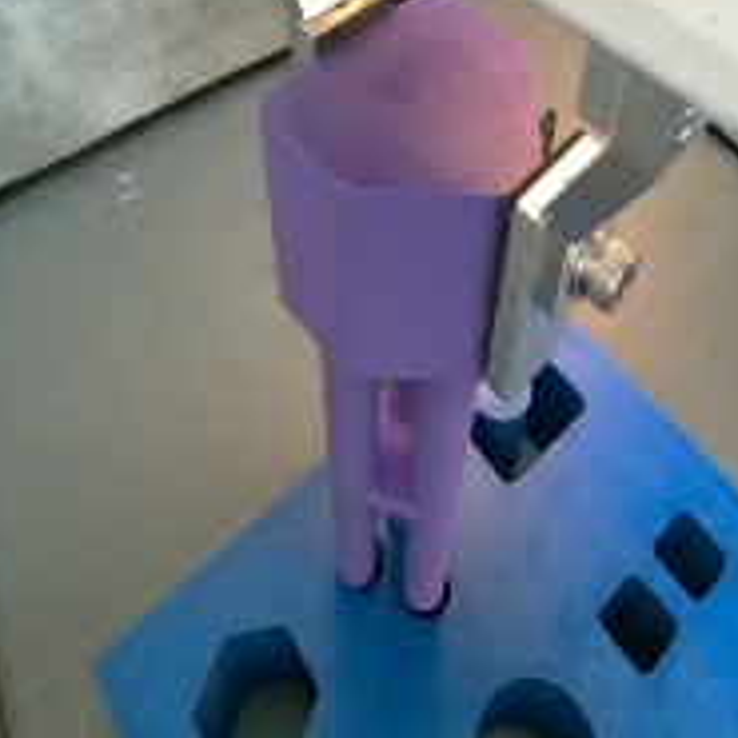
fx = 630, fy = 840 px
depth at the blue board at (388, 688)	8.5 inches
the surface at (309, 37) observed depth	5.9 inches
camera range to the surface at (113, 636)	11.0 inches
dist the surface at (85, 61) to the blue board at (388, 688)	14.8 inches
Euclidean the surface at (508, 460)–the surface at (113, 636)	7.5 inches
